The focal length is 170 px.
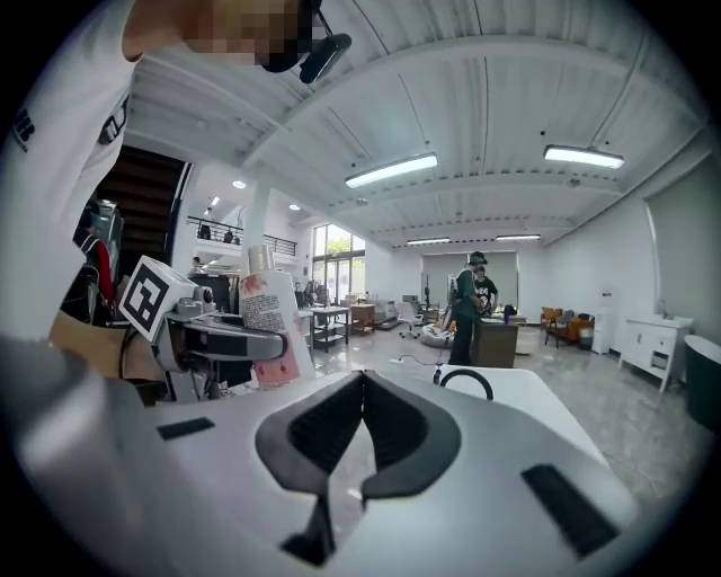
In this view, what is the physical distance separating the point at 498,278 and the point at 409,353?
13.850ft

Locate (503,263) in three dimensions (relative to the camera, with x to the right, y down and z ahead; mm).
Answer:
(4516, -820, 4584)

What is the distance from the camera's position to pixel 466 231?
391.3 cm

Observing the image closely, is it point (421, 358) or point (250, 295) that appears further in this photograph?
point (421, 358)

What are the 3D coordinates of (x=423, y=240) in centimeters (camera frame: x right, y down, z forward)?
(168.4, -137.7, 463.8)

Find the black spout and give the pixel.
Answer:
(464, 383)

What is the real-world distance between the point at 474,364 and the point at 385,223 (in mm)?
3882

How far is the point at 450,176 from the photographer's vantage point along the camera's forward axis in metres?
2.26

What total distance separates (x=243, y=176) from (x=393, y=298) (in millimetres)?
5021

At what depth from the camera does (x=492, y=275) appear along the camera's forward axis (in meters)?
4.84

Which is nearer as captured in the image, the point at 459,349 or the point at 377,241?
the point at 459,349

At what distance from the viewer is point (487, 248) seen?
4707 mm

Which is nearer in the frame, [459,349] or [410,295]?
[459,349]

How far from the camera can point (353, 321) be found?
4690 mm

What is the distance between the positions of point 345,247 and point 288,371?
5.56m

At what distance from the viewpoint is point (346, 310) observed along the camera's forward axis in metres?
3.63

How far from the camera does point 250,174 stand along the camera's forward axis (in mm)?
1859

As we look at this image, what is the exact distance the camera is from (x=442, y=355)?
2924 millimetres
